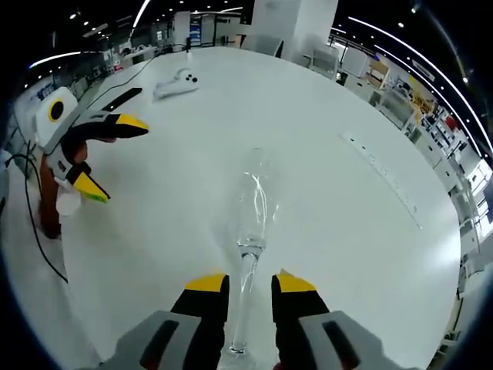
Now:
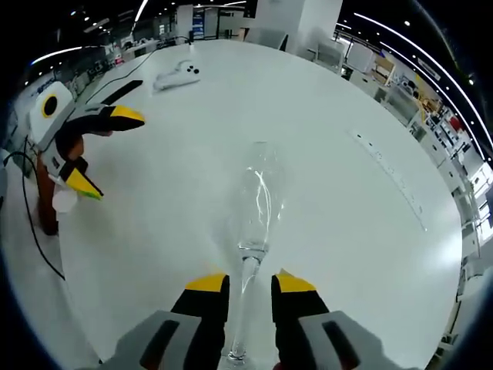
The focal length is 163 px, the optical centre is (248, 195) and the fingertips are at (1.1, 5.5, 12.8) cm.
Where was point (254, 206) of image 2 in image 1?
[252, 208]
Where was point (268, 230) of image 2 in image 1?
[264, 227]
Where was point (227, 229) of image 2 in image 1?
[227, 232]
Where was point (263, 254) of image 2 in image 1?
[260, 251]
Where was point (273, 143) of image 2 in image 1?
[269, 149]
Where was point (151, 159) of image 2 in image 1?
[153, 165]
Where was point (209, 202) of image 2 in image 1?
[209, 205]
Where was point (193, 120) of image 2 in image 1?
[193, 128]
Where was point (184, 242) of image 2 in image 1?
[186, 243]
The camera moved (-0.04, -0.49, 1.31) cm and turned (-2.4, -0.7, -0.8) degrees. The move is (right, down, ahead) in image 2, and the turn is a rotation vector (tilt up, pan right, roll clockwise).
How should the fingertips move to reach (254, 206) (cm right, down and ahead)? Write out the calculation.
Match in image 1: (252, 208)
Lens distortion: small
Without the rotation = (252, 208) rotated by (2.4, 0.7, 0.8) degrees = (254, 201)
Shift in y = 201 − 206 = -5 px, too small to triangulate
Depth ≈ 19.0 cm
Right of the camera = (x − centre x) × depth / focal length = (254 − 248) × 19.0 / 163 = 0.7 cm
Down from the camera = (y − centre y) × depth / focal length = (206 − 195) × 19.0 / 163 = 1.3 cm
Offset = (right, down, depth) − fingertips = (0.7, 1.3, 19.0) − (1.1, 5.5, 12.8) = (-0.4, -4.2, 6.2) cm
Is that point where the fingertips would close? no
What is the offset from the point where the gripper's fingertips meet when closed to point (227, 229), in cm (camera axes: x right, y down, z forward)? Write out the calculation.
Match in image 1: (227, 232)
Lens distortion: small
Without the rotation = (227, 232) rotated by (2.4, 0.7, 0.8) degrees = (229, 225)
Shift in y = 225 − 229 = -4 px, too small to triangulate
Depth ≈ 17.3 cm
Right of the camera = (x − centre x) × depth / focal length = (227 − 248) × 17.3 / 163 = -2.2 cm
Down from the camera = (y − centre y) × depth / focal length = (229 − 195) × 17.3 / 163 = 3.6 cm
Offset = (right, down, depth) − fingertips = (-2.2, 3.6, 17.3) − (1.1, 5.5, 12.8) = (-3.3, -1.9, 4.5) cm
Is that point where the fingertips would close? no
